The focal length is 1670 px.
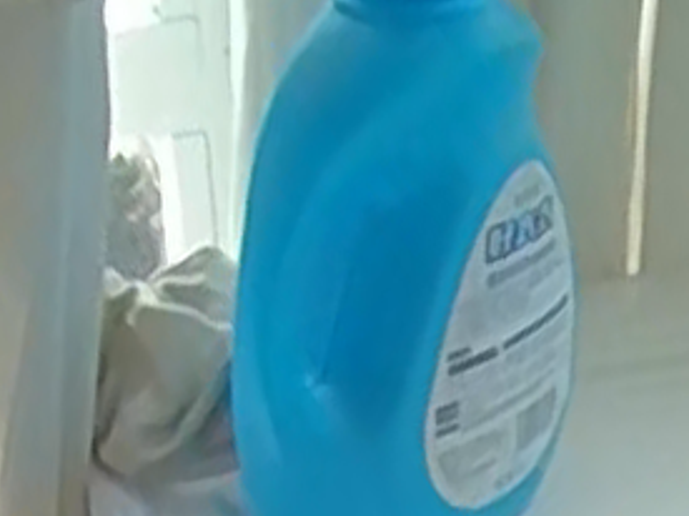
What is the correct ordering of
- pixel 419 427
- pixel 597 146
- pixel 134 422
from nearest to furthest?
pixel 419 427 < pixel 134 422 < pixel 597 146

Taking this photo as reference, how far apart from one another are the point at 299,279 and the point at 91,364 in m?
0.169

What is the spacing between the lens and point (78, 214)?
70.9cm

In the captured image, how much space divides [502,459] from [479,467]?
0.51 inches

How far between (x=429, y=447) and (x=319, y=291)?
81 millimetres

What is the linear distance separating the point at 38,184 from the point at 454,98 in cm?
17.2

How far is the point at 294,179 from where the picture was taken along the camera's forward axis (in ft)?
2.016

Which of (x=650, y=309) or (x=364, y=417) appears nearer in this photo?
(x=364, y=417)

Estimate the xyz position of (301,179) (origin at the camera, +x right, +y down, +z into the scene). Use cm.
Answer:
(-1.6, -2.9, 61.5)

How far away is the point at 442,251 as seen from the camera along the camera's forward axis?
0.657 metres

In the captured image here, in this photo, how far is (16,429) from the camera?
2.465 ft

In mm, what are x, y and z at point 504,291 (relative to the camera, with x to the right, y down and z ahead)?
(65, 14, 676)

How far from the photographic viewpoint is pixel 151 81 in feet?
3.141

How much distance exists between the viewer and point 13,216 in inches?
26.83

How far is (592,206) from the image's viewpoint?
0.930 meters

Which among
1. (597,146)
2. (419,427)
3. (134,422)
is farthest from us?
(597,146)

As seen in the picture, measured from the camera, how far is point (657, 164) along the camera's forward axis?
93.5 cm

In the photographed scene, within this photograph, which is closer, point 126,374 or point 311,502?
point 311,502

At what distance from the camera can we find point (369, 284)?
65.3 cm

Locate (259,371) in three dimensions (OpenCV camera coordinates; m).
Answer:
(-0.033, 0.044, 0.648)

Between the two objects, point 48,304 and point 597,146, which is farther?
point 597,146

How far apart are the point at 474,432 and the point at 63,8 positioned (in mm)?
235

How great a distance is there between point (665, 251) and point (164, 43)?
0.312 meters
